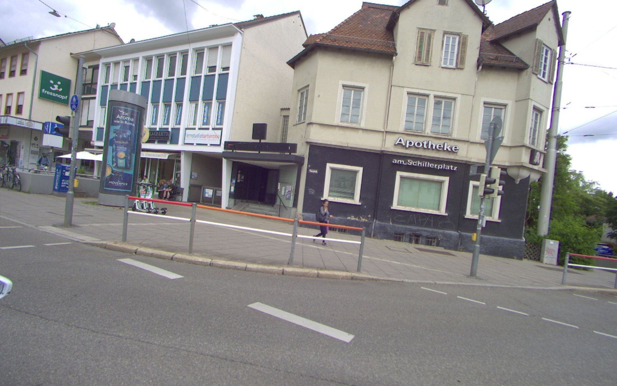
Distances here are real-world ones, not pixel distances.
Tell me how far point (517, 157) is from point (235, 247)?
14.4 m

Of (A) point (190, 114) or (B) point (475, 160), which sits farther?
(A) point (190, 114)

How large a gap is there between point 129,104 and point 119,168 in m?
2.66

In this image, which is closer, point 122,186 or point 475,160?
point 122,186

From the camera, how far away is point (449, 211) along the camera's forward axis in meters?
15.7

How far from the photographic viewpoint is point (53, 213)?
10041mm

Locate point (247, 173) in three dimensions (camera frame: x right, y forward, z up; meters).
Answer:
(-3.86, 19.64, 1.65)

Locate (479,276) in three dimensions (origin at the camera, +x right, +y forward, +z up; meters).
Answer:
(4.94, 9.25, -2.11)

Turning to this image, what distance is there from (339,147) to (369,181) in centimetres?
219

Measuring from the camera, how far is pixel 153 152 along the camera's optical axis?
20.1 meters

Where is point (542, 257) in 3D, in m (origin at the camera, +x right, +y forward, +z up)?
(11.78, 16.02, -2.72)

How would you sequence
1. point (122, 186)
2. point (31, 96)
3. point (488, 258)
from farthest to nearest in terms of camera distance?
point (31, 96) > point (488, 258) > point (122, 186)

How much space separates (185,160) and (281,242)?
1278cm

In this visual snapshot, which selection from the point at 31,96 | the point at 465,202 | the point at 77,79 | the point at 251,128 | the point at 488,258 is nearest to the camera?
the point at 77,79

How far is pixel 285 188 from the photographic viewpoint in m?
17.2

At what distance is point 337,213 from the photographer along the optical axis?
15.9 metres

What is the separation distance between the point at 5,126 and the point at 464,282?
111 ft

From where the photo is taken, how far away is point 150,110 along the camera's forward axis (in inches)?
860

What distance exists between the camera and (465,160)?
15.5m

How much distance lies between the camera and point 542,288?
8.74m

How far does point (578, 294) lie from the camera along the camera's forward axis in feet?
28.4

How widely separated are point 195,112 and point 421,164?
559 inches

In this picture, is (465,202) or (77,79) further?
(465,202)
